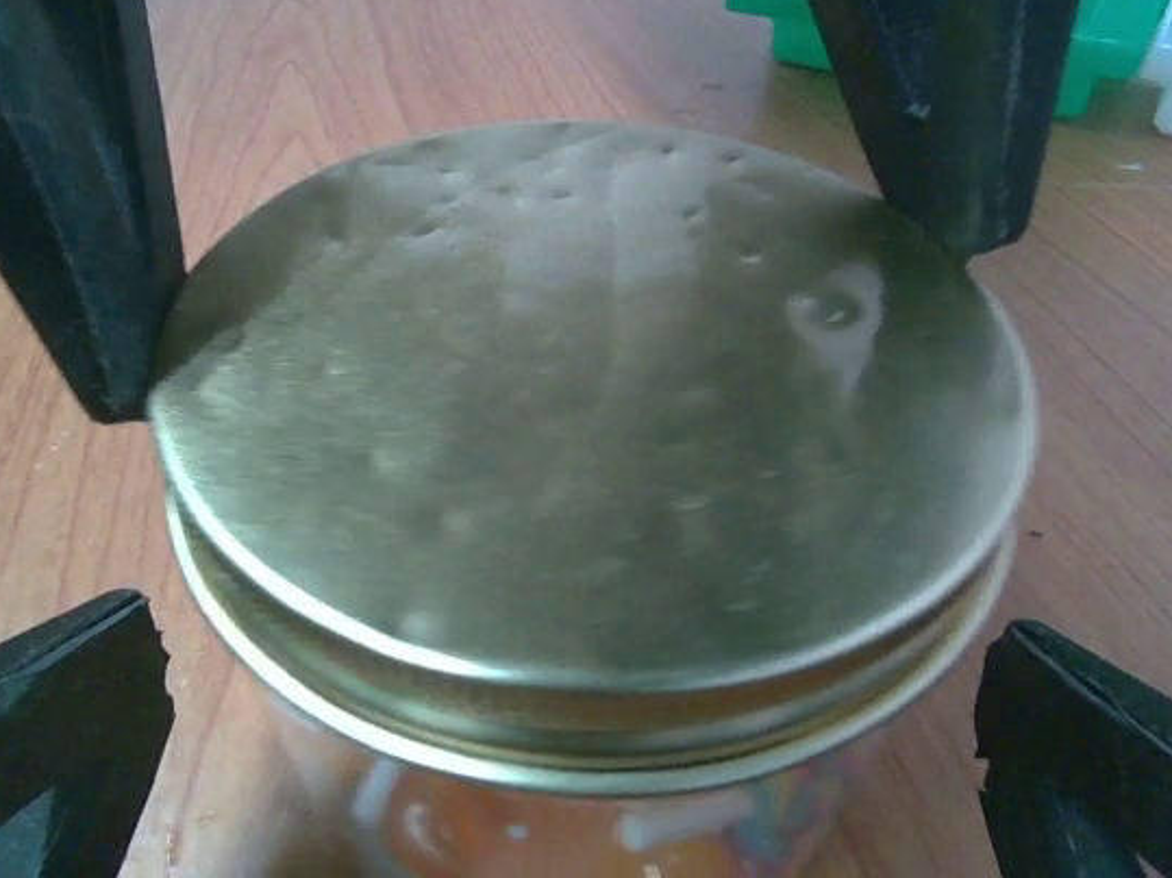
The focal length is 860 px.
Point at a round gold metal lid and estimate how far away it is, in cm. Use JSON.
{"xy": [538, 405], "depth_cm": 7.4}
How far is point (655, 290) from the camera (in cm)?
8.7
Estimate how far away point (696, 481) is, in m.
0.067
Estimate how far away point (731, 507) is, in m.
0.065
